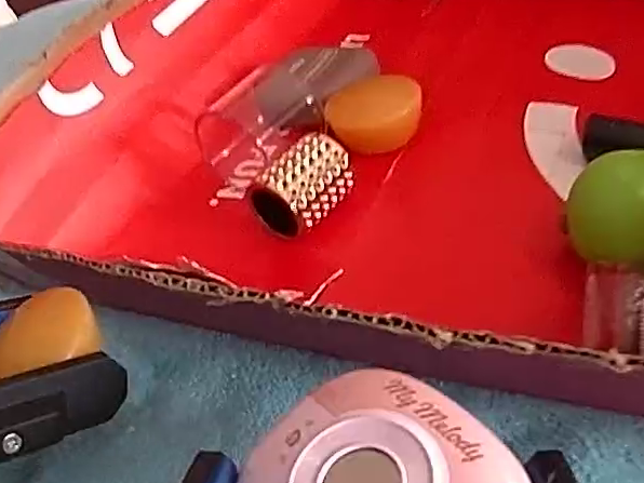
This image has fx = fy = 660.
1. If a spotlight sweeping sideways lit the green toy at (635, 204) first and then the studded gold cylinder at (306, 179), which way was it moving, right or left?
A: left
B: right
A
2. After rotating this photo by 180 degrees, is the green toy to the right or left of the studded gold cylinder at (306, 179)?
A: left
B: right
A
